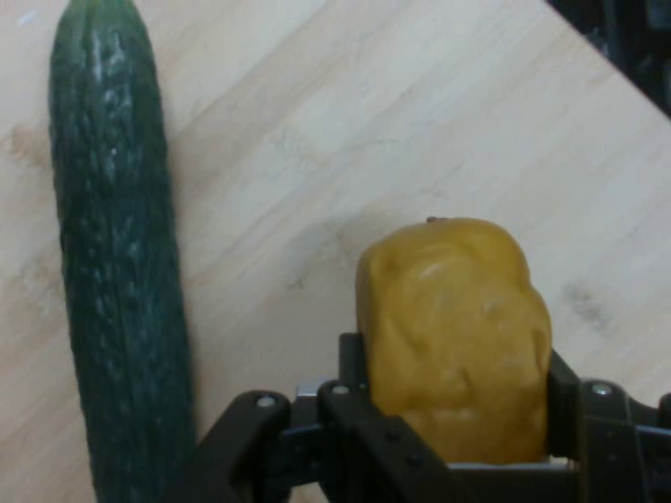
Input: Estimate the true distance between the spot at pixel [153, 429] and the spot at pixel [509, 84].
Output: 17.7 centimeters
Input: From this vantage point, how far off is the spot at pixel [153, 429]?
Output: 20.3 centimeters
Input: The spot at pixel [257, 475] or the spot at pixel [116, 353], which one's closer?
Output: The spot at pixel [257, 475]
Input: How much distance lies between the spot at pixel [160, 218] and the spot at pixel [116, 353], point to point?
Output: 4.8 centimeters
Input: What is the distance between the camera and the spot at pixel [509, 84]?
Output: 24.3 centimeters
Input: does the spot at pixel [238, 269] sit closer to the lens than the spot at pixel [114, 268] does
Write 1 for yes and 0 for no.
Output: 0
